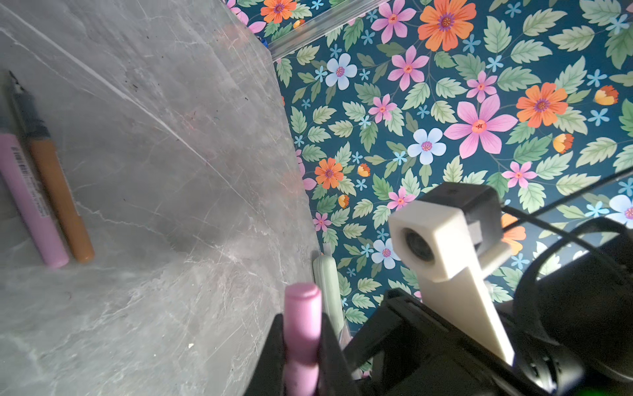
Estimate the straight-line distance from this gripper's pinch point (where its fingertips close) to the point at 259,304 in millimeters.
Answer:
267

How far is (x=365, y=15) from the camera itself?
58.1 cm

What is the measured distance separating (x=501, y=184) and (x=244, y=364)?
65.6 centimetres

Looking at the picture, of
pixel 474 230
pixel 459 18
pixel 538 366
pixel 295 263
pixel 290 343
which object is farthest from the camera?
pixel 459 18

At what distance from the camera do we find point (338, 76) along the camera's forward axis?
624 mm

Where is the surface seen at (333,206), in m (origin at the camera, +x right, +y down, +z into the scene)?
(0.092, 0.018, 0.686)

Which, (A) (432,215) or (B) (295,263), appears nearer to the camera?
(A) (432,215)

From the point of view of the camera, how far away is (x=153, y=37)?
259 millimetres

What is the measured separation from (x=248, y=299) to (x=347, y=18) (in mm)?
670

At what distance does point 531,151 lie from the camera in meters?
0.51

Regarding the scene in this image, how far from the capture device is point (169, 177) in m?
0.24

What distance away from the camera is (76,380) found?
0.471 feet

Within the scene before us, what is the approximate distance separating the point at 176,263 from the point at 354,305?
2.025 feet

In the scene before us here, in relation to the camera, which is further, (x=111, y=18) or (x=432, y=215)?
(x=111, y=18)

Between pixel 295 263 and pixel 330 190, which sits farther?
pixel 330 190

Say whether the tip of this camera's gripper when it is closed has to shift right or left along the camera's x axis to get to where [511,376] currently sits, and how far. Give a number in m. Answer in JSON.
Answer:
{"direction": "right", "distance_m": 0.102}

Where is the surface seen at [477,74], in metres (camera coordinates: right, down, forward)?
(0.412, -0.279, 0.522)

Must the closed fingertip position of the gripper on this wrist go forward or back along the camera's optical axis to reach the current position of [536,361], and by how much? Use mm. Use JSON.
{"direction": "forward", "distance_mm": 42}

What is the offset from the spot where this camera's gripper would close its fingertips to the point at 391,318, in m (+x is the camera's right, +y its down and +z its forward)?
(0.059, 0.022, 0.052)

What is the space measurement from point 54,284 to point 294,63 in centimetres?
68.5

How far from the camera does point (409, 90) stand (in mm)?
572

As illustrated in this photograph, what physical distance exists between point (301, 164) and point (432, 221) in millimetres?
609

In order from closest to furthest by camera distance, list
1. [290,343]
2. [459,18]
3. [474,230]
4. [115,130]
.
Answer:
[290,343] → [474,230] → [115,130] → [459,18]

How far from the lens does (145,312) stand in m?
0.19

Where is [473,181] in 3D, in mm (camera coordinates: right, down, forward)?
(429, -46, 557)

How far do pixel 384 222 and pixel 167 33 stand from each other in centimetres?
60.5

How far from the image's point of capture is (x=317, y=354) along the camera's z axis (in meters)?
0.07
